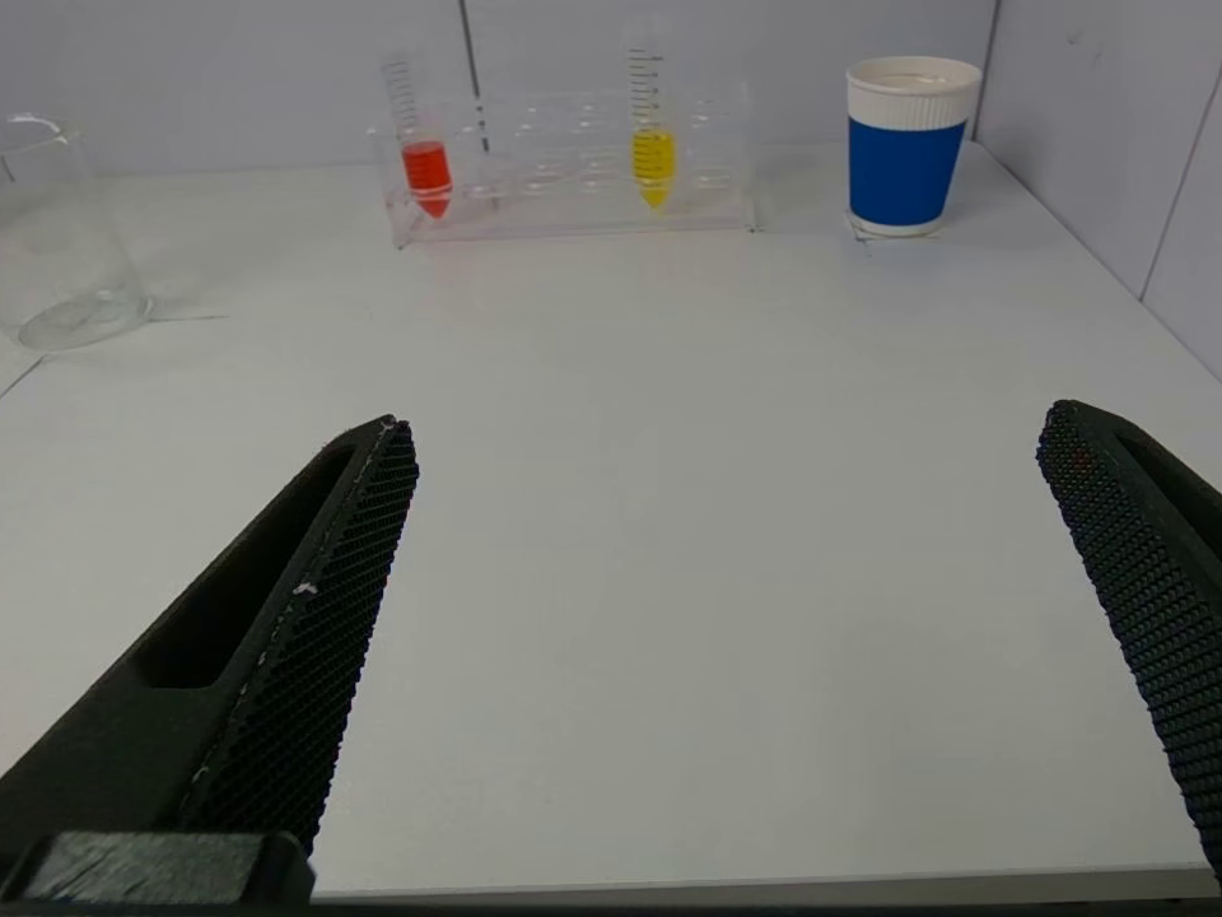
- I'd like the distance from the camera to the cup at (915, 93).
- 45.7 centimeters.
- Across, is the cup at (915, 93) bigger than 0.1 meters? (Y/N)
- N.
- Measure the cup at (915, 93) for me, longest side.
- 10.9 centimeters.
